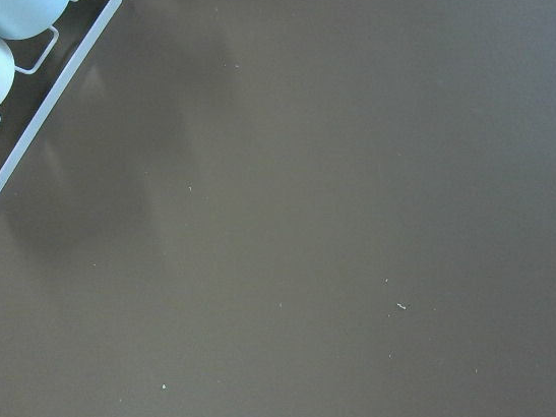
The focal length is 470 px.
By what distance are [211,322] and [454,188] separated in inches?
9.01

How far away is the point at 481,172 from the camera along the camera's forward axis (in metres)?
0.384

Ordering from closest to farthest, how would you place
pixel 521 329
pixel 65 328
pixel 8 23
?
pixel 8 23 → pixel 521 329 → pixel 65 328

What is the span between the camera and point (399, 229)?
1.270ft

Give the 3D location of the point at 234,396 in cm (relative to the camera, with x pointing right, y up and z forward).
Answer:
(-3.6, -15.4, 39.2)

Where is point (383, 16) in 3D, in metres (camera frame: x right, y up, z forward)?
(0.089, 0.161, 0.392)

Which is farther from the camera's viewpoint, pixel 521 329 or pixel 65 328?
pixel 65 328

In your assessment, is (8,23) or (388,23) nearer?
(8,23)

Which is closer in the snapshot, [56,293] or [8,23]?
[8,23]

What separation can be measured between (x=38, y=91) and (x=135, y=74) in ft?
0.277

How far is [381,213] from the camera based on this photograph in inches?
15.29

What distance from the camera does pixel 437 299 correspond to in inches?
15.10

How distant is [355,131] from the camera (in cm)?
39.1

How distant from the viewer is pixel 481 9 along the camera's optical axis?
0.387 m

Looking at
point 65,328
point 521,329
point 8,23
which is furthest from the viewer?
point 65,328

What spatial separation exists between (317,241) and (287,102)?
0.119 m

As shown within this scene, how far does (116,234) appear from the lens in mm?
402

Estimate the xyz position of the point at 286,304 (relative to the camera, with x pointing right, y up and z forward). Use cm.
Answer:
(0.7, -7.9, 39.2)

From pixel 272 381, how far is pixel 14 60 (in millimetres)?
348

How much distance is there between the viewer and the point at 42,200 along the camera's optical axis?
0.407 meters

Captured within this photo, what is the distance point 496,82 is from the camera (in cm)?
38.5

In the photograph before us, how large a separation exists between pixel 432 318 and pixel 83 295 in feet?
0.950

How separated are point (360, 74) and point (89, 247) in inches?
10.61
